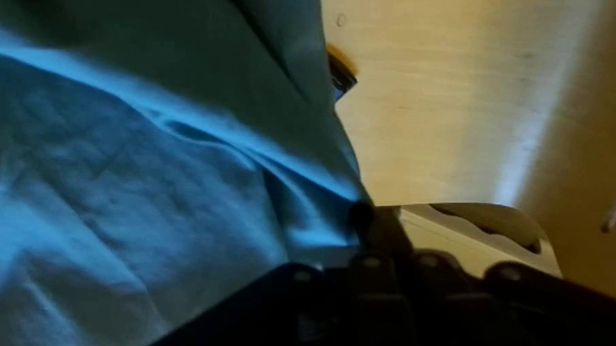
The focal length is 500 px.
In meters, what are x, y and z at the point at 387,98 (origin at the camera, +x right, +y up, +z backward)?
(0.091, 0.086, -0.586)

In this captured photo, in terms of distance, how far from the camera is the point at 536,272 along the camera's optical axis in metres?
0.123

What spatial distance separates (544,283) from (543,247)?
116.6 cm

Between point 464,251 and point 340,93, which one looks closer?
point 340,93

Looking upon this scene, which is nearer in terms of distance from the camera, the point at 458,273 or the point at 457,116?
the point at 458,273

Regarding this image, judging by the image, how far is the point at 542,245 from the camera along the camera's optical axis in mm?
1169

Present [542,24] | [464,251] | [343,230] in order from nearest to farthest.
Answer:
[343,230] < [542,24] < [464,251]

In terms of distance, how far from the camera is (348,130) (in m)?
0.613

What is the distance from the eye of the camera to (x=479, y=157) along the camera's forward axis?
2.055 feet

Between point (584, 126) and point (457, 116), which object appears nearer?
point (584, 126)

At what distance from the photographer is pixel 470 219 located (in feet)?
3.794

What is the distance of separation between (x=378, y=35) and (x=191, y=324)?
0.487 metres

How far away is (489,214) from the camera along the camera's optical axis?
1.147 m

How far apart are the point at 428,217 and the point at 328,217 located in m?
0.929

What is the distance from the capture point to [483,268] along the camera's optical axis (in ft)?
3.605

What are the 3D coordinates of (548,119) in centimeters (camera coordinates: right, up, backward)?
(26.3, 5.8, -56.2)

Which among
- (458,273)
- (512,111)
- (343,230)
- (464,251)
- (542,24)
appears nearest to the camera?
(458,273)

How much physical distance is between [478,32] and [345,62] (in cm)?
14.2

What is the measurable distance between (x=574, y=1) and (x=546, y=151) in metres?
0.162

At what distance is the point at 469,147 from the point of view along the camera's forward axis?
61.8 centimetres

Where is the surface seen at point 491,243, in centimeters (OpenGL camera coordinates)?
(39.8, -15.3, -110.1)

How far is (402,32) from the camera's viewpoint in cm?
53.9

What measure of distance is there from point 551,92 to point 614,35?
84 millimetres
